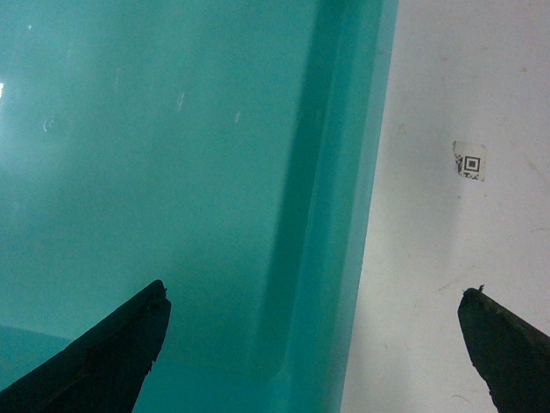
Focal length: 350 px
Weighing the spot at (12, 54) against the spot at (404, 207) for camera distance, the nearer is the spot at (404, 207).
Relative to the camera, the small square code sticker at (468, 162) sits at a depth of 188 mm.
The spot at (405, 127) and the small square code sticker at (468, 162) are 38 mm apart.
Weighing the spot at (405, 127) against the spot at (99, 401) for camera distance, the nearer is the spot at (99, 401).
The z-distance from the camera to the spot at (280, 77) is 202 mm.
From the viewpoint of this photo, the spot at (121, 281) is 188 mm away.
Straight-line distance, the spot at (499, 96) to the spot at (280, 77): 122 mm.
